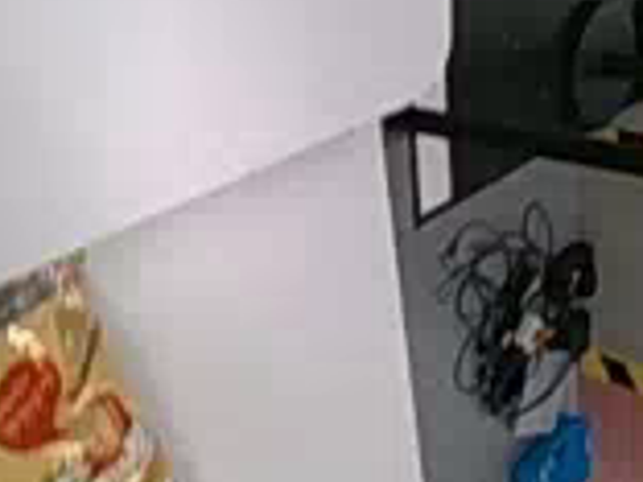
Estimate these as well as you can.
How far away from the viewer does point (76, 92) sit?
35 cm

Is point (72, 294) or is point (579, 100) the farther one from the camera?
point (579, 100)

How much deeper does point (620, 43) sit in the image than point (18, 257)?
183 cm

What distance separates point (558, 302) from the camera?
224 cm

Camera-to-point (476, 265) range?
200 cm

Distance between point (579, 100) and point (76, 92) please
193 cm

